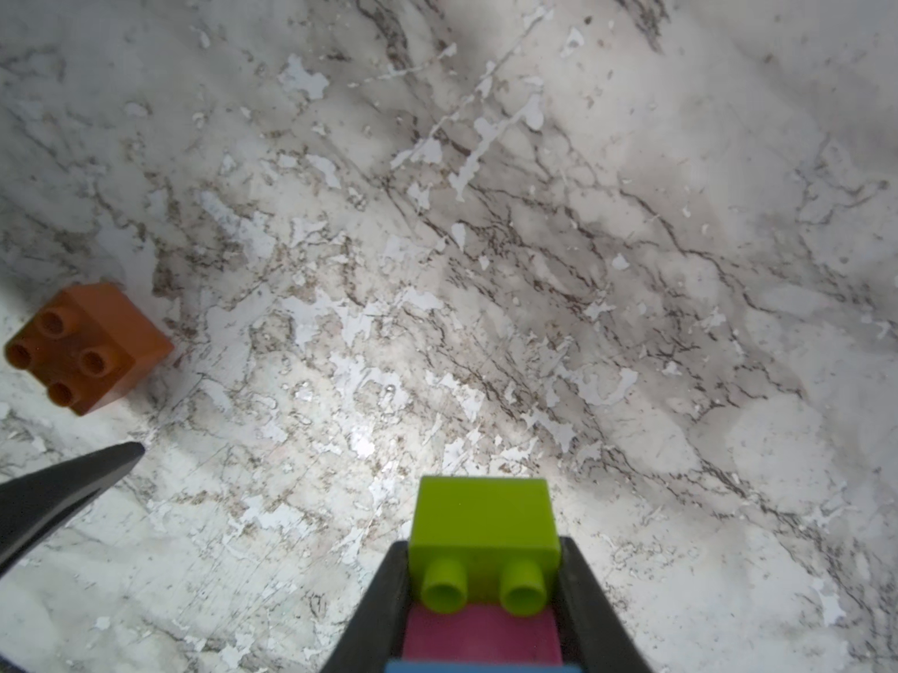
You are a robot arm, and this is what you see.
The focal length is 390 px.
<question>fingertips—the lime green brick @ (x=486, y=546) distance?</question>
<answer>0.8 inches</answer>
